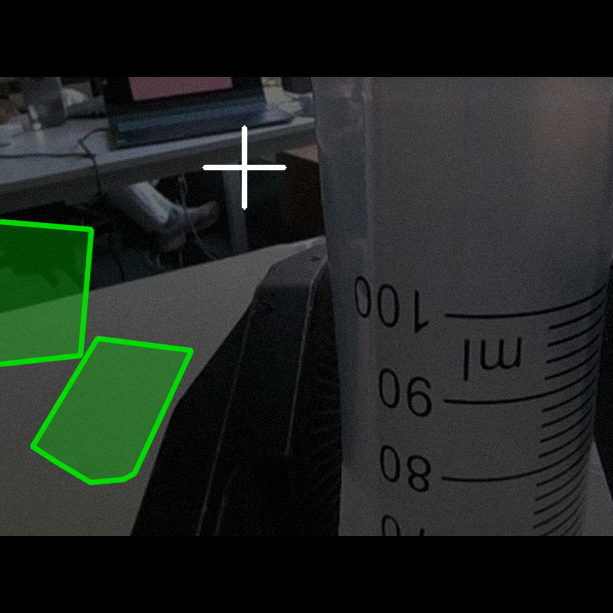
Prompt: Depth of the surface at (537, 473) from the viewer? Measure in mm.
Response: 79 mm

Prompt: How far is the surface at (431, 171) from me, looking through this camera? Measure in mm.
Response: 67 mm

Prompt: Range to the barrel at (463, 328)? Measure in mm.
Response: 71 mm

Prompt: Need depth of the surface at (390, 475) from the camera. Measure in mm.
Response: 84 mm

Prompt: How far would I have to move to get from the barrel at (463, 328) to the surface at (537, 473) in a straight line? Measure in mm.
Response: 22 mm

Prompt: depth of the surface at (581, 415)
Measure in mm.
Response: 79 mm

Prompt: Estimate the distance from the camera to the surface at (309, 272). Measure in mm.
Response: 85 mm

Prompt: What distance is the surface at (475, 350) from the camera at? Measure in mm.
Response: 72 mm

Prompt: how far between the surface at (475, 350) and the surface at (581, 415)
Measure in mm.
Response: 19 mm

